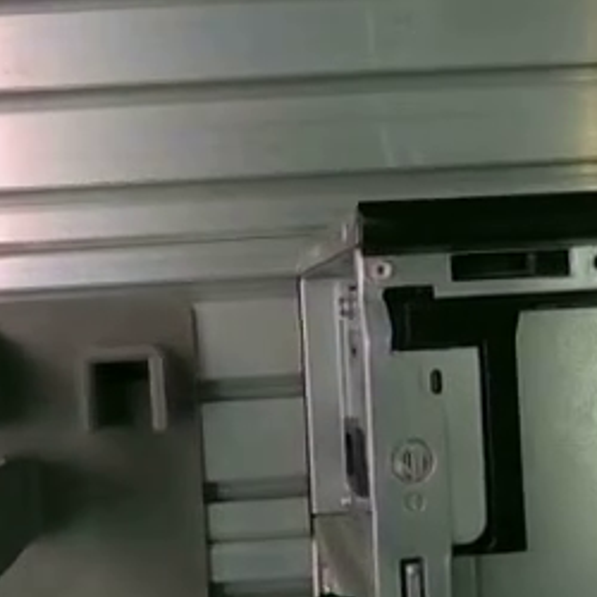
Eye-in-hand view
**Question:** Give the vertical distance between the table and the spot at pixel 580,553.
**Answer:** about 15.7 centimetres

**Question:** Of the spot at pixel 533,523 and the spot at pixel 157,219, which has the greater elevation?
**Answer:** the spot at pixel 533,523

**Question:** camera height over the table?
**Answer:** about 37.4 centimetres

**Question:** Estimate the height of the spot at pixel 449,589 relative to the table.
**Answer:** about 16.9 centimetres

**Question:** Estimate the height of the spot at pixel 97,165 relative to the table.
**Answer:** about 0.0 centimetres

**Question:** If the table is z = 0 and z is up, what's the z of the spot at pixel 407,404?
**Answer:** about 17.0 centimetres

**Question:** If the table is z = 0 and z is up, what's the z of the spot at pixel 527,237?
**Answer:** about 16.8 centimetres

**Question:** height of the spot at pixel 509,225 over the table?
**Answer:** about 16.9 centimetres

